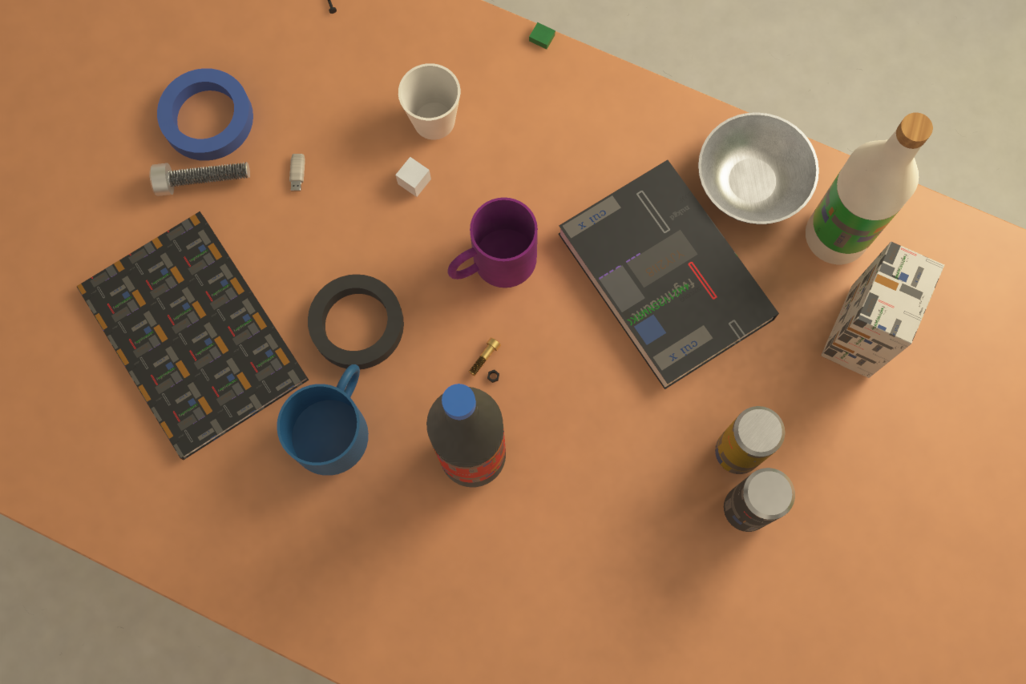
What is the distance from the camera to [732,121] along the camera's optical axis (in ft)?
4.668

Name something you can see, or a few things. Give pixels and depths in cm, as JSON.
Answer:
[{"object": "mug", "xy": [325, 426], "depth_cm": 137.1}, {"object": "bowl", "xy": [758, 168], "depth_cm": 144.6}]

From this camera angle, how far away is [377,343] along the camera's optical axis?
4.511ft

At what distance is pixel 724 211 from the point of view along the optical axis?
139.1 cm

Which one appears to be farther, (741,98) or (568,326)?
(741,98)

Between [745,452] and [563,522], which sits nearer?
[745,452]

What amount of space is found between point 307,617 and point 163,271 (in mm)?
438

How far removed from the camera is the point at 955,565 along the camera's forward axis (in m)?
1.329

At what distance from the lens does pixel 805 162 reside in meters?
1.423

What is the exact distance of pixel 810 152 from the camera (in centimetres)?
141.2

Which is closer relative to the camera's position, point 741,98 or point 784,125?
point 784,125

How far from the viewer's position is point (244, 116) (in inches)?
57.04

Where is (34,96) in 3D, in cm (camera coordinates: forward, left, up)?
(148.5, 59.4, 30.5)

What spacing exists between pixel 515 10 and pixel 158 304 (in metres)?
1.257

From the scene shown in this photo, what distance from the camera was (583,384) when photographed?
1385mm

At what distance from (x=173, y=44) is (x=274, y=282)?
0.345 metres

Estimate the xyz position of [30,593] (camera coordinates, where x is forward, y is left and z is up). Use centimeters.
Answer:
(212.4, 85.8, -44.8)

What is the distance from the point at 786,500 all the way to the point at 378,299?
20.55 inches
